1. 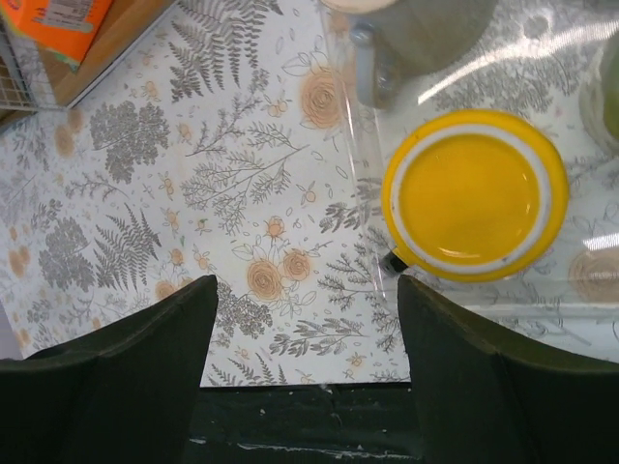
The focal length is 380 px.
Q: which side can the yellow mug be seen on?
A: right
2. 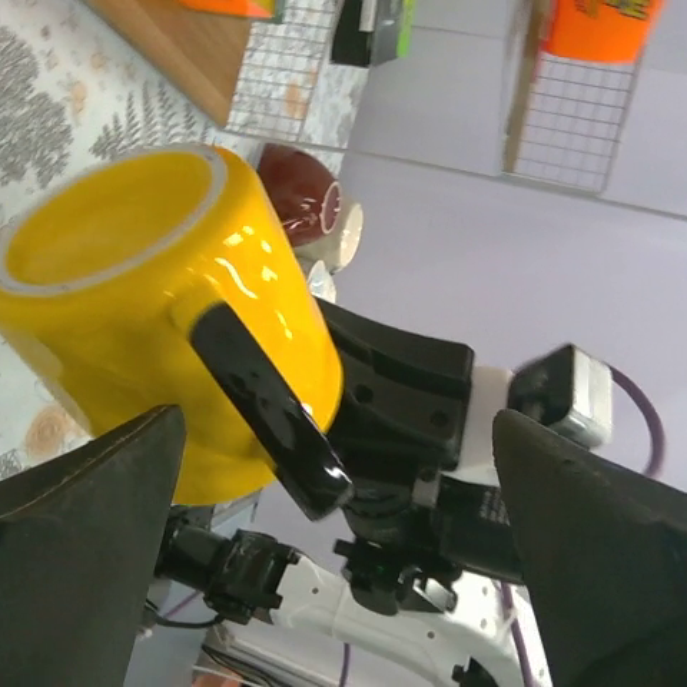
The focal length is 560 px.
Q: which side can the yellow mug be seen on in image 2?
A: left
